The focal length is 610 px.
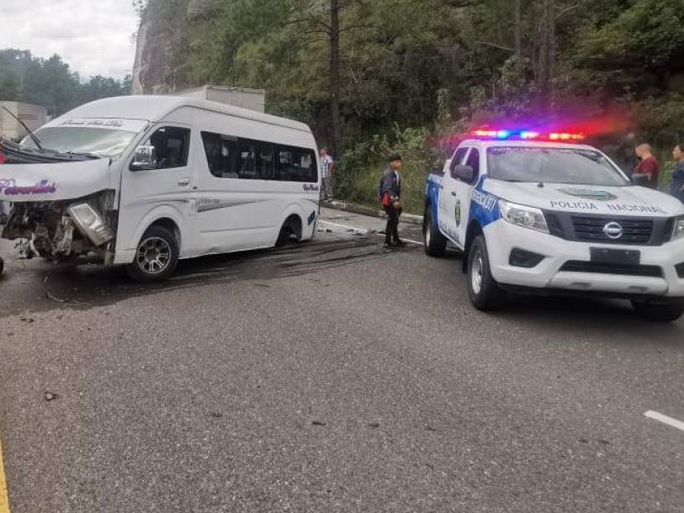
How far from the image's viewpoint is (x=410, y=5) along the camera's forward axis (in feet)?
66.8

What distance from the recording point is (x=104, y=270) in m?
8.02

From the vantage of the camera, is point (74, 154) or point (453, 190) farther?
point (453, 190)

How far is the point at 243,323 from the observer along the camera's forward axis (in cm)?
598

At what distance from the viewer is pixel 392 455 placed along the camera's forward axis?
11.4 feet

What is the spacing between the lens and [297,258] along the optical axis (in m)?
9.66

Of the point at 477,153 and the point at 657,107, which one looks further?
the point at 657,107

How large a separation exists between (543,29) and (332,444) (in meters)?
17.9

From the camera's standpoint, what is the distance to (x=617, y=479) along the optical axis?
132 inches

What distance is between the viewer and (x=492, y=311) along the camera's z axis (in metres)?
6.73

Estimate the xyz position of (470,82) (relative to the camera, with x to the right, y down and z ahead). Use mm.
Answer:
(5295, -7164, 25394)

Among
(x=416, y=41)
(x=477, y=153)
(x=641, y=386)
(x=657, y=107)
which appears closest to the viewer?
(x=641, y=386)

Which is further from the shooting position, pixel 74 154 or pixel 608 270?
pixel 74 154

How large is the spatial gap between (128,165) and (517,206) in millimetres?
4244

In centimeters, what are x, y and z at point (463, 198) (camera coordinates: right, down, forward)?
(156, -75, 791)

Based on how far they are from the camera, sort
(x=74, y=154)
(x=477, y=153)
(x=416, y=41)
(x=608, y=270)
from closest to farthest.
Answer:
1. (x=608, y=270)
2. (x=74, y=154)
3. (x=477, y=153)
4. (x=416, y=41)

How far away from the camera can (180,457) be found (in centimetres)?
334

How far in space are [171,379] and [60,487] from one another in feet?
4.86

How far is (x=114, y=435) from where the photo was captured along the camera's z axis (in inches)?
140

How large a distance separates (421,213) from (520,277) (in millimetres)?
10873

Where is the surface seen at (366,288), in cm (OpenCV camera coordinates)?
(30, 41, 773)

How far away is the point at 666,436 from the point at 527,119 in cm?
1463

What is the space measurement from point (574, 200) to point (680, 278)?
3.89ft
